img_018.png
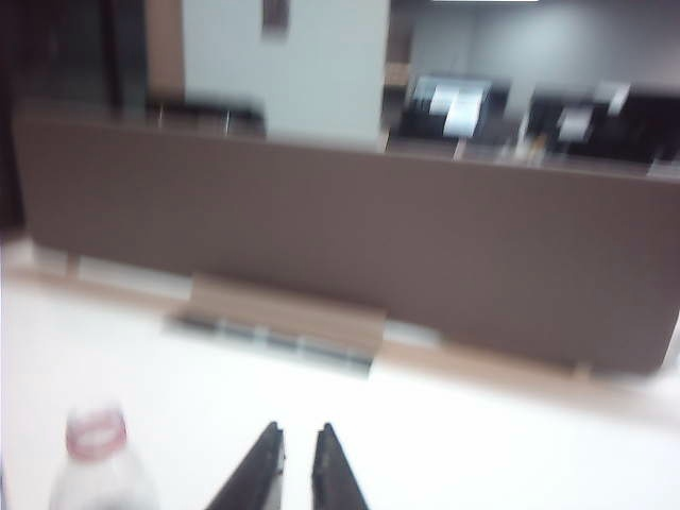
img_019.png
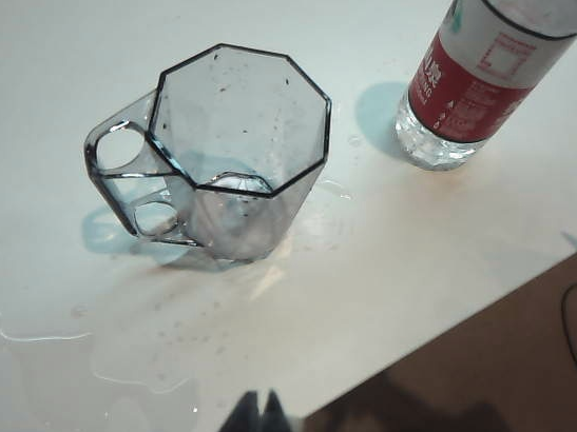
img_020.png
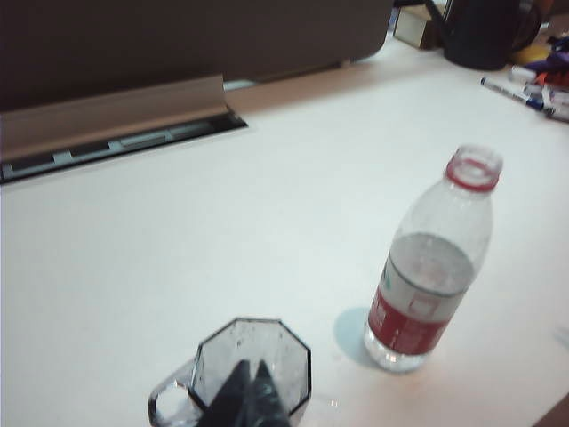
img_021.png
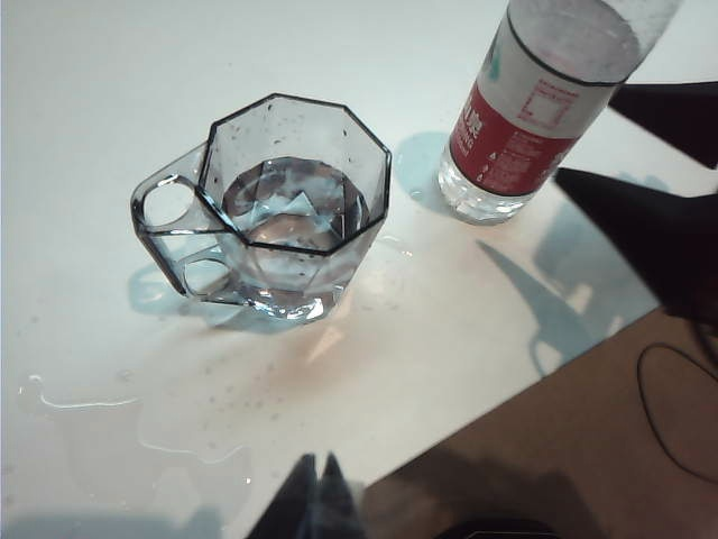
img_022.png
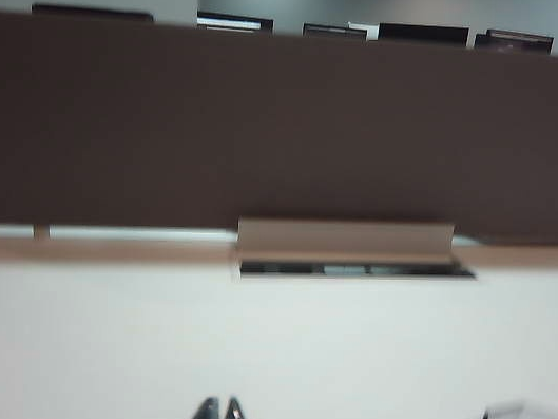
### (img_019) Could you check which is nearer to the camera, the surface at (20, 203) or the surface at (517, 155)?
The surface at (20, 203).

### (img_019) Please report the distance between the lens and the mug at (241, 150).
0.299 meters.

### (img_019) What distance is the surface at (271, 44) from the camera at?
0.362 meters.

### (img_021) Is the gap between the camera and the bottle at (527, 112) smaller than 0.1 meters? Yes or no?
No.

